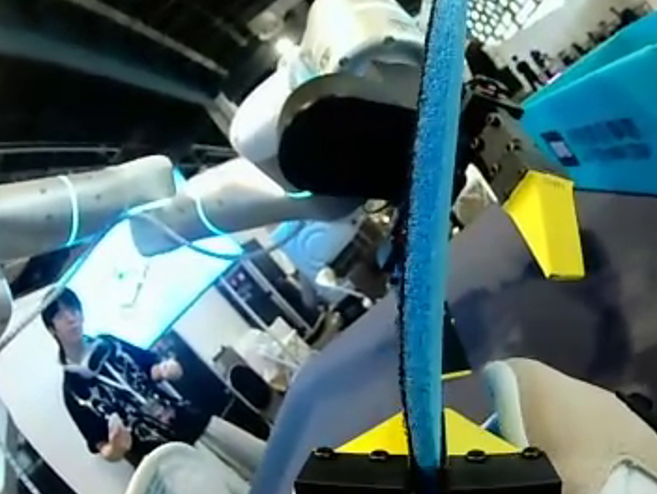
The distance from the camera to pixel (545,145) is 46.7 cm.
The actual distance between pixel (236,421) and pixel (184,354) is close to 65.7 cm.
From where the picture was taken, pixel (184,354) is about 292.0 cm away.
